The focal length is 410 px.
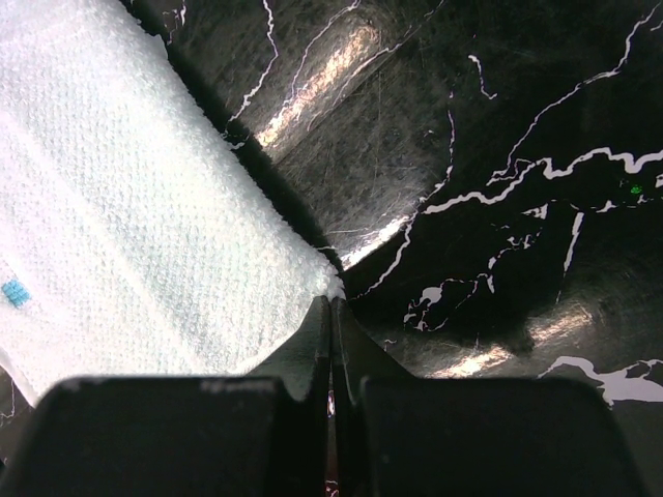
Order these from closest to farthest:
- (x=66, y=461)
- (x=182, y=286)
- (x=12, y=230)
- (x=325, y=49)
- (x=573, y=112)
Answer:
(x=66, y=461)
(x=573, y=112)
(x=325, y=49)
(x=182, y=286)
(x=12, y=230)

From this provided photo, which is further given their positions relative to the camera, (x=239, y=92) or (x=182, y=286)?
(x=182, y=286)

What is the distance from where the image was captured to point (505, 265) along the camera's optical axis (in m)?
0.123

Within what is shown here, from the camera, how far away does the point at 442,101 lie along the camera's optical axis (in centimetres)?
11.5

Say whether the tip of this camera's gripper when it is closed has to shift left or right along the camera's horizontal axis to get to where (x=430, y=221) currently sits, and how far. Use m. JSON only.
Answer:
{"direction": "right", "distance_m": 0.032}

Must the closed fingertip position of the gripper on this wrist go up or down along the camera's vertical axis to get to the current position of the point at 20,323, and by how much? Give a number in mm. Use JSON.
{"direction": "down", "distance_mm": 22}

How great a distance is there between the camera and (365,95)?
12.3cm

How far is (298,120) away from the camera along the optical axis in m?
0.135

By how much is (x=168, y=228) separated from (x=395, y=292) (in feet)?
0.309

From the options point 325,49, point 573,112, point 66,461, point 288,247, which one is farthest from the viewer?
point 288,247

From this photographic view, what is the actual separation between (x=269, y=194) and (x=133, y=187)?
2.41 inches

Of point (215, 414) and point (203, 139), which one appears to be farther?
point (203, 139)

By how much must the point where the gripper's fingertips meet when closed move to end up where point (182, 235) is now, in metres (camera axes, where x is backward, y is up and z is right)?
(-0.013, 0.026, -0.059)

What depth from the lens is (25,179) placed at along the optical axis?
189 mm

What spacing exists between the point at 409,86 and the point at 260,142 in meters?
0.055

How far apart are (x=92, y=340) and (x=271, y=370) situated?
167mm

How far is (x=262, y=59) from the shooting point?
133mm

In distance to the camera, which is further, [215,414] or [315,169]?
[315,169]

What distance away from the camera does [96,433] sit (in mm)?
31

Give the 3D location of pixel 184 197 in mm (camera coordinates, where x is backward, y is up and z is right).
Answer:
(-157, 22, -59)

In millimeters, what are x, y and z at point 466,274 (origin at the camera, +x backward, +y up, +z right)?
(-129, -7, 42)

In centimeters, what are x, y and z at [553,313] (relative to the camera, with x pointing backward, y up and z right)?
(-12.1, -1.8, 6.6)

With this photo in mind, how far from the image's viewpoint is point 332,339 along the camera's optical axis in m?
0.105

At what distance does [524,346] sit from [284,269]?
3.35 inches

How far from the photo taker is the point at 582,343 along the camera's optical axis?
121mm

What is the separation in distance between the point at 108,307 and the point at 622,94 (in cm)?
21.0

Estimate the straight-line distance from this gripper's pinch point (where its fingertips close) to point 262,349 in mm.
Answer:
36
